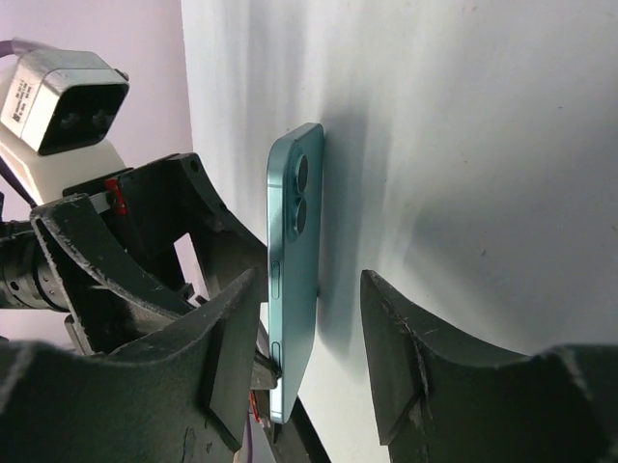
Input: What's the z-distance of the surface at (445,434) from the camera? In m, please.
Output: 0.061
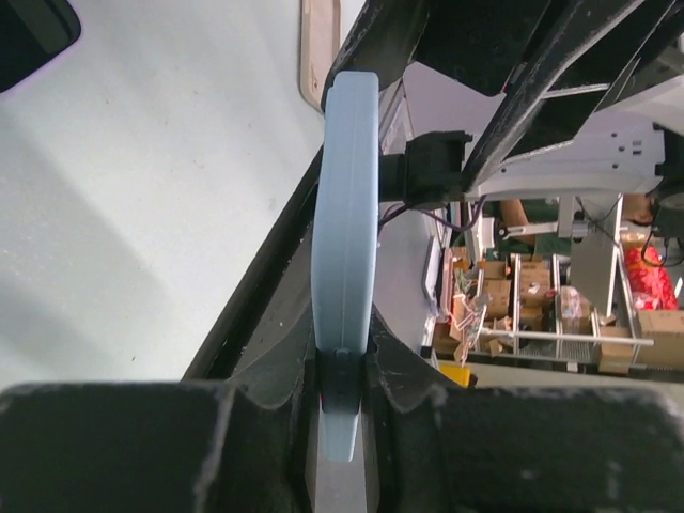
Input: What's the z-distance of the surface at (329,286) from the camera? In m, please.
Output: 0.084
